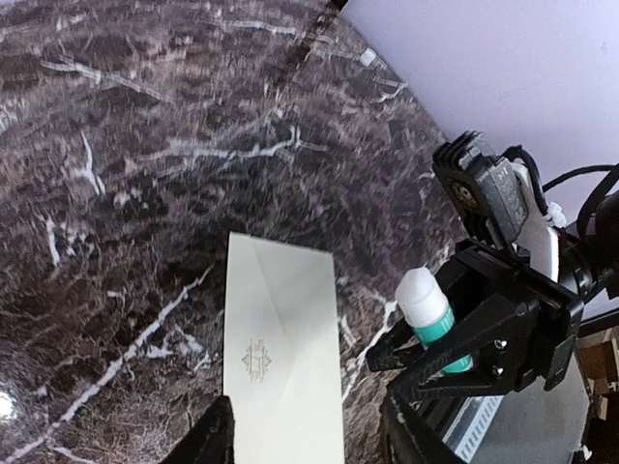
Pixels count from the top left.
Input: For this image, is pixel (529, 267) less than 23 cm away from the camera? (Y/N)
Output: Y.
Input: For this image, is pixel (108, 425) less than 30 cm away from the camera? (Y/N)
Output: Y.
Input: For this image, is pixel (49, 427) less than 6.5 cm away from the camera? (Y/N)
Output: N.
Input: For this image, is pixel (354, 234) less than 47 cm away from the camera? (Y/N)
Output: Y.
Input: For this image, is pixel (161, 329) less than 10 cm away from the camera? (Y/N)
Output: N.
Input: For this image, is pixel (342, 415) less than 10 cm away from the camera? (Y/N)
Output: N.
